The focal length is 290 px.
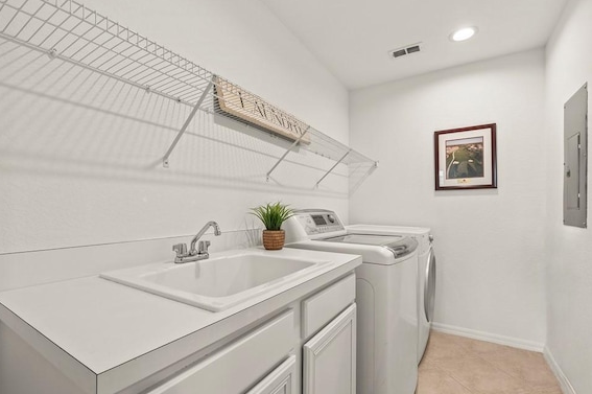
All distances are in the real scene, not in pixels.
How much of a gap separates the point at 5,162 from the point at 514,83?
11.0 ft

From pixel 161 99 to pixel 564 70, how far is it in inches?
98.1

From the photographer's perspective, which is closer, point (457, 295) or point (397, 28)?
point (397, 28)

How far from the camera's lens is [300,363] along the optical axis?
0.97 meters

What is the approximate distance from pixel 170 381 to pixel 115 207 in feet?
2.58

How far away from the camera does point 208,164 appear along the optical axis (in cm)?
149

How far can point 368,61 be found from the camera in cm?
270

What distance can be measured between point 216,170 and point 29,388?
1.09m

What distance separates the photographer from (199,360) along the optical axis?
1.96 feet

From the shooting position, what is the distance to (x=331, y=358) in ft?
3.71

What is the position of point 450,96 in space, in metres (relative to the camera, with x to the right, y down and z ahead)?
(1.46, -0.94, 2.81)

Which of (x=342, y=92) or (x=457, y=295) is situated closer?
(x=457, y=295)

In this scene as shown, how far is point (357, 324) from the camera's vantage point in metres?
1.49

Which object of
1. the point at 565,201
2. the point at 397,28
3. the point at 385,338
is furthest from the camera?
the point at 397,28

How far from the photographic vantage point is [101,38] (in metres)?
1.07

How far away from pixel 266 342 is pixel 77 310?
18.5 inches

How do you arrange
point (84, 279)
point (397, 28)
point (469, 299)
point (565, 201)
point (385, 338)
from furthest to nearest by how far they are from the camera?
point (469, 299) → point (397, 28) → point (565, 201) → point (385, 338) → point (84, 279)

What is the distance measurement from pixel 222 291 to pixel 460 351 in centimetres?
217

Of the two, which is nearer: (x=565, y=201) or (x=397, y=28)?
(x=565, y=201)

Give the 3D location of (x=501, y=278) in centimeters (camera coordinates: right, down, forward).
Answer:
(178, 71, 253)

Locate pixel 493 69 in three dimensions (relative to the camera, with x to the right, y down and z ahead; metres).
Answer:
(1.74, -1.12, 2.65)

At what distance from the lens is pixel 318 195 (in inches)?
102

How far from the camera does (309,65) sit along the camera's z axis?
2.53 meters
